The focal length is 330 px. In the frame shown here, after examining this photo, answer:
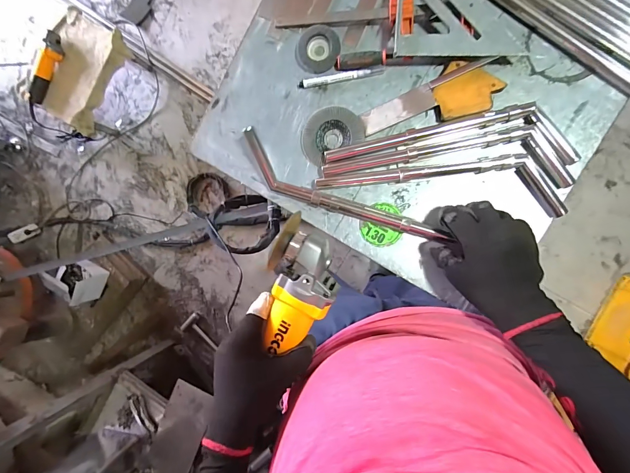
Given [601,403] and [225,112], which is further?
[225,112]

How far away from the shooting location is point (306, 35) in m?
0.509

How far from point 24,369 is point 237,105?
1931 millimetres

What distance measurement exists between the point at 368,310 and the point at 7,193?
205.0 centimetres

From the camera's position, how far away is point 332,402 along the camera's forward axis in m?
0.310

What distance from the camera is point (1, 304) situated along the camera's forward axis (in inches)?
40.20

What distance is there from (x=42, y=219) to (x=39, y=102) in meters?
0.574

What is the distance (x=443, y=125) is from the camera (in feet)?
1.571

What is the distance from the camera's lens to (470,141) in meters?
0.483

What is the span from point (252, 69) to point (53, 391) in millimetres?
1966

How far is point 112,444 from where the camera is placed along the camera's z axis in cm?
113.4

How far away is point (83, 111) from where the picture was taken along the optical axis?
4.336ft

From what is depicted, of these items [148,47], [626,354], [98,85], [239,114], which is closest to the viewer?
[239,114]

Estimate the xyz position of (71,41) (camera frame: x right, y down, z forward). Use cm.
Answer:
(-96.0, -76.7, 129.1)

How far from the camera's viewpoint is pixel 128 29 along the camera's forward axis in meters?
1.517

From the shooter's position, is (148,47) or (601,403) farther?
(148,47)

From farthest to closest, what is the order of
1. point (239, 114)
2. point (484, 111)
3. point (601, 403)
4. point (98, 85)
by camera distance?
point (98, 85)
point (239, 114)
point (484, 111)
point (601, 403)

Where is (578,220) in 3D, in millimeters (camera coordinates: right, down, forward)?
(1042, -64, 1294)

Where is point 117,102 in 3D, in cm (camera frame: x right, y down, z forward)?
(-93.0, -62.8, 154.2)

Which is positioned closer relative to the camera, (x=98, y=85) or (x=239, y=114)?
(x=239, y=114)

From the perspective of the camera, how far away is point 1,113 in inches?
65.24

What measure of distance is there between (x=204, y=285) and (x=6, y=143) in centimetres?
127.1

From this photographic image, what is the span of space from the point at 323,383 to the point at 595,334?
1.408 meters
